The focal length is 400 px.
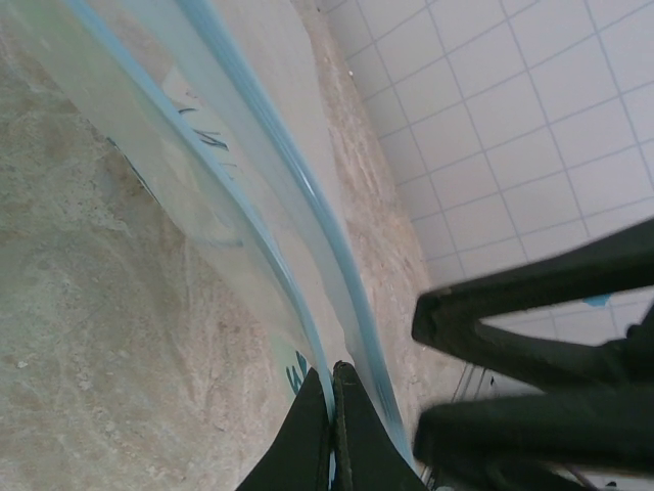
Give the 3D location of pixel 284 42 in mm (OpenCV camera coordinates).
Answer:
(-46, -227, 441)

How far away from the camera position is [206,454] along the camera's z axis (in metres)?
0.24

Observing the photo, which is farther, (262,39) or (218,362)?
(262,39)

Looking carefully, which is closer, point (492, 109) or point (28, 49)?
point (28, 49)

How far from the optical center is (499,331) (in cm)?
10.4

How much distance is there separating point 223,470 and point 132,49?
28.7 cm

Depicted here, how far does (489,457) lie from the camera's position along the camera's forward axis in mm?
69

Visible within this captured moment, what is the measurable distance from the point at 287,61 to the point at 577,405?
44.3 cm

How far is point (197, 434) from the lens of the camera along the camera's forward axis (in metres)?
0.24

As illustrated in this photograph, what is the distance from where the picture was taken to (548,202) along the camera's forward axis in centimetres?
55.6

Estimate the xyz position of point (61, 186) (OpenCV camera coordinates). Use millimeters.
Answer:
(-144, -33, 217)

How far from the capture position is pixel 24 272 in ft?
0.63

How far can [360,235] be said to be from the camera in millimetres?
456

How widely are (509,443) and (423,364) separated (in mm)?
450

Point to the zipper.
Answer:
[291,169]

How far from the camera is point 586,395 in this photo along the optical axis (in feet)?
0.21

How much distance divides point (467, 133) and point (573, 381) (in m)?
0.54

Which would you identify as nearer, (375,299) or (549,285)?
(549,285)
